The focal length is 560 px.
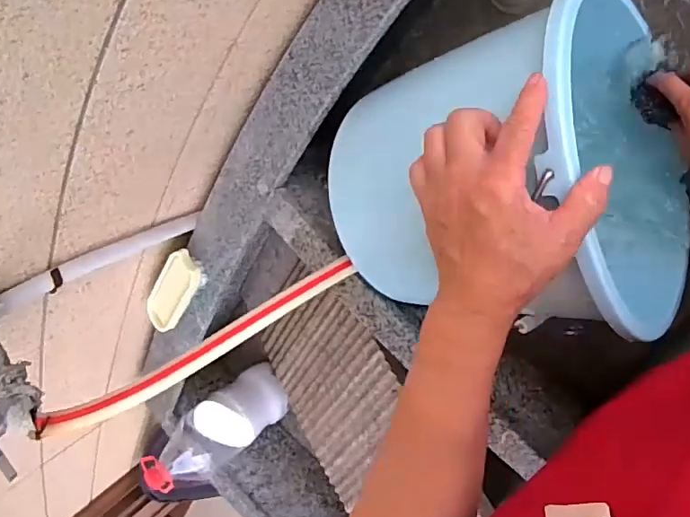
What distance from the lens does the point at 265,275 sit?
89.9 cm

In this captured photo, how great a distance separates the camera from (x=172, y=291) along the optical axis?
0.728 metres

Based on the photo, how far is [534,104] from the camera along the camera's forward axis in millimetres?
317

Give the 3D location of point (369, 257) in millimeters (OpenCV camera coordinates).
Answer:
(25, -1, 555)

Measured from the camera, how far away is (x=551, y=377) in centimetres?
66.4

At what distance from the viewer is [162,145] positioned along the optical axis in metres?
0.570

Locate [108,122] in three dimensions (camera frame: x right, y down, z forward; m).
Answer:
(-0.230, -0.124, 0.477)

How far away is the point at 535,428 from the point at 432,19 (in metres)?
0.499

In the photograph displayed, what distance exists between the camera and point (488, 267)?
12.36 inches

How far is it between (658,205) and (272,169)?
1.377 ft

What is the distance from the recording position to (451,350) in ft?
1.065

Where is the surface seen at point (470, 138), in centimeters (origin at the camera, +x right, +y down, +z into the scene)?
(7.4, -7.4, 32.8)

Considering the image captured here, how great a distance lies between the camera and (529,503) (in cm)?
27.9

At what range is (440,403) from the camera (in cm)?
32.6
